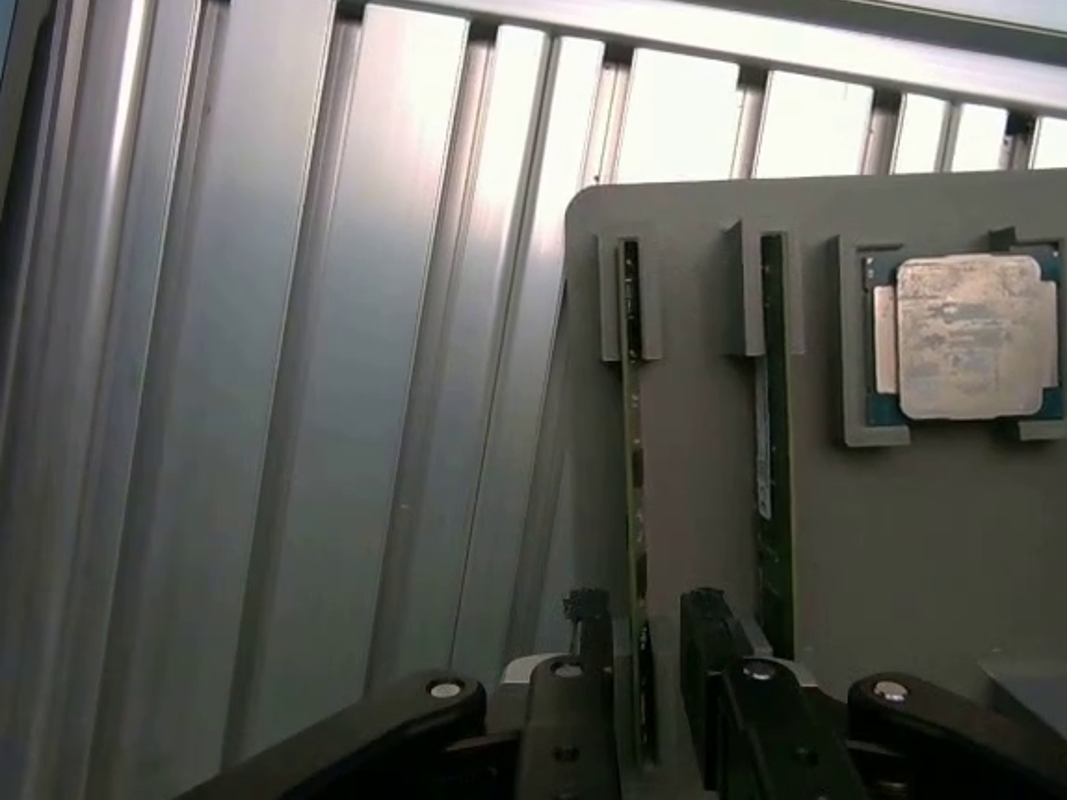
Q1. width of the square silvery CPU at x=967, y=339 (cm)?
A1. 4.3

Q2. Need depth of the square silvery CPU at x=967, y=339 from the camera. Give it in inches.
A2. 7.6

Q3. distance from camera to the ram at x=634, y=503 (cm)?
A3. 18.8

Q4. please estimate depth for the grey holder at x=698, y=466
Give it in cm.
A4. 20.7

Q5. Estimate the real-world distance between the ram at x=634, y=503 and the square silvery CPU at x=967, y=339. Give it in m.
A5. 0.098

